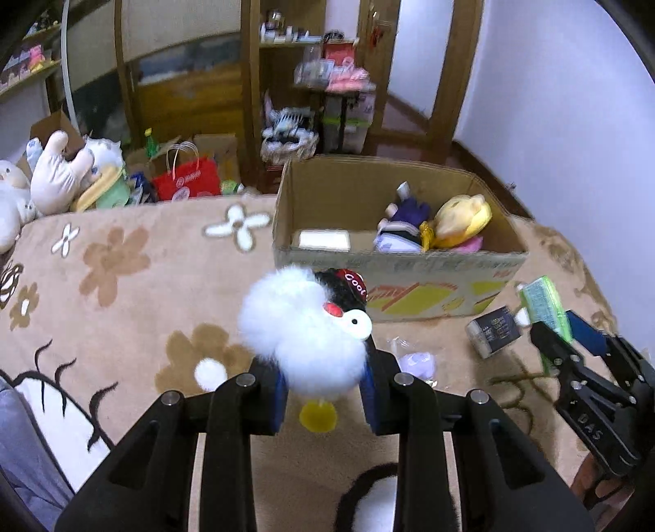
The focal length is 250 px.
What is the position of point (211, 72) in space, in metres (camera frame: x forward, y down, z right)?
(0.870, -0.954, -0.550)

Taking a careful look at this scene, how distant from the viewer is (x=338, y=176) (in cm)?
27.7

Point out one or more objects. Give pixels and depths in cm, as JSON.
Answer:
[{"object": "cardboard box", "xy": [399, 262], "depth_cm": 18.3}]

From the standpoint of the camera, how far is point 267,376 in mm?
83

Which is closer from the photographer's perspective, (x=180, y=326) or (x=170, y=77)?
(x=180, y=326)

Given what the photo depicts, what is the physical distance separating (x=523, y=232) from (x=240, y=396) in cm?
52.6

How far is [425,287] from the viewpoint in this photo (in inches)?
8.36

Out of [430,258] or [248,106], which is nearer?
[430,258]

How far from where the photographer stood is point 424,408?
6.4cm

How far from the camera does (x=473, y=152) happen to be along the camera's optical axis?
5.209ft

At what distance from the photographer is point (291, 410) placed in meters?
0.195

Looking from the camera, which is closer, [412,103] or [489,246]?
[489,246]

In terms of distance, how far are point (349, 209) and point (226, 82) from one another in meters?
1.143

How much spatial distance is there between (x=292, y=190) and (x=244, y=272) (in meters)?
0.113

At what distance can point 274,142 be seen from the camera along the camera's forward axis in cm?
105.8

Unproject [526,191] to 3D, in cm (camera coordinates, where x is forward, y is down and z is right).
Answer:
(112.1, -46.2, 123.4)

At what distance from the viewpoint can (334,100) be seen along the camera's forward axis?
46.99 inches

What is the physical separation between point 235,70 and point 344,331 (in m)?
1.314
